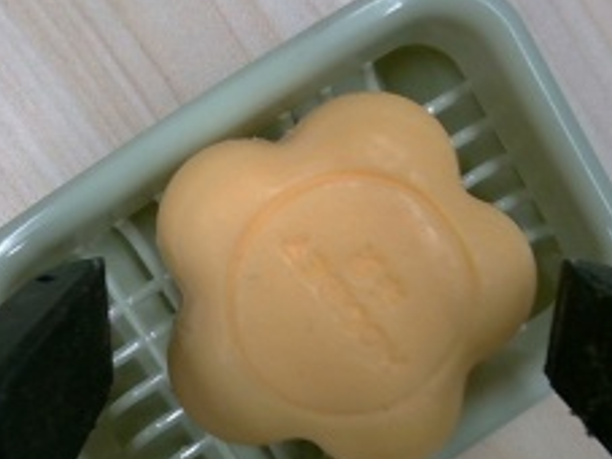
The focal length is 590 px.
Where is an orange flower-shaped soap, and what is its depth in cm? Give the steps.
Pixel: (354, 274)
Opposite edges: (183, 298), (532, 269)
Span in pixels = √((532 - 183)² + (298 - 269)²) = 350 px
True span ≈ 4.8 cm
Distance from the camera = focal length × true span / span in pixels = 590 × 4.8 / 350 = 8.1 cm
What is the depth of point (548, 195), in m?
0.120
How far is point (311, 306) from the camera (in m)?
0.075
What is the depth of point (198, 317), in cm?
7.7
